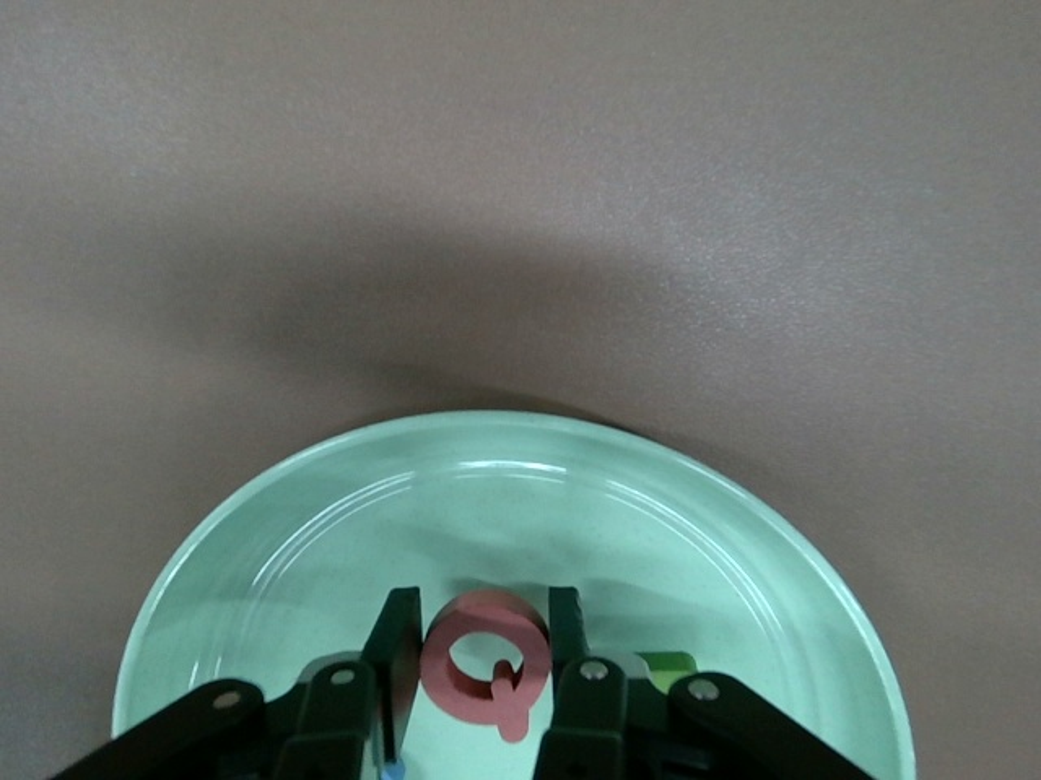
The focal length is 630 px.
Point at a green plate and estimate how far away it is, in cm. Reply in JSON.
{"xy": [452, 502], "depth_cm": 16.4}
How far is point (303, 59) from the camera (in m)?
0.151
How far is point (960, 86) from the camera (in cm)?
14.2
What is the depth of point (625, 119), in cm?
14.8
